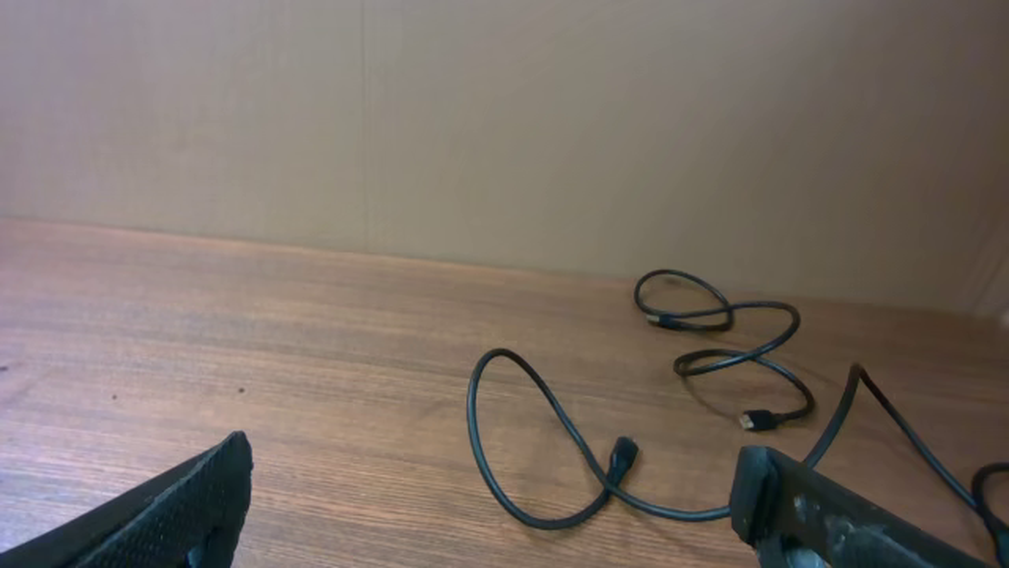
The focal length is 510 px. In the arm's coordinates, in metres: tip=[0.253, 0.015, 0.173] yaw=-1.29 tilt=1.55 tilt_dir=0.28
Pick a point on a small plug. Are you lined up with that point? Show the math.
Small plug: at (759, 420)
Going straight down, the gripper lands: below the image
Gap right in the image: about 0.210 m
Gap up in the image: about 0.239 m
Image right, in the arm's axes = (cos(yaw), sin(yaw)) = (cos(-1.29), sin(-1.29)) = (0.277, -0.961)
Image up, in the arm's axes = (-sin(yaw), cos(yaw)) = (0.961, 0.277)
Move = gap right * image right + gap up * image up = 0.210 * (0.277, -0.961) + 0.239 * (0.961, 0.277) = (0.288, -0.136) m
Goal = tip + move = (0.253, 0.015) + (0.288, -0.136) = (0.541, -0.121) m
Length of the move = sqrt(0.288^2 + (-0.136)^2) = 0.318 m
Lined up (within 0.02 m)? 0.318 >= 0.02, so no
